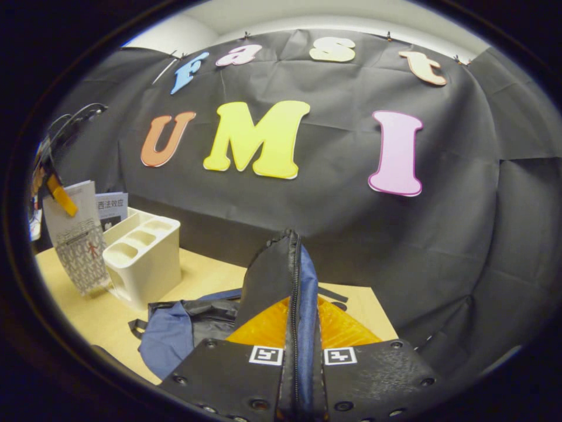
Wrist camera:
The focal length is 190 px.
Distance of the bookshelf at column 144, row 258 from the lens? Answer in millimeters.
311 millimeters.
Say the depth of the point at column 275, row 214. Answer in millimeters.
588 millimeters.
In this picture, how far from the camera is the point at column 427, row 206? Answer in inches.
17.9 inches.
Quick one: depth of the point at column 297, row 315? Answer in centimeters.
9.9 centimeters.
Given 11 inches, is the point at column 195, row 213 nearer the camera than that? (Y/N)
N.
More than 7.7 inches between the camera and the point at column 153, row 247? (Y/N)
Y.
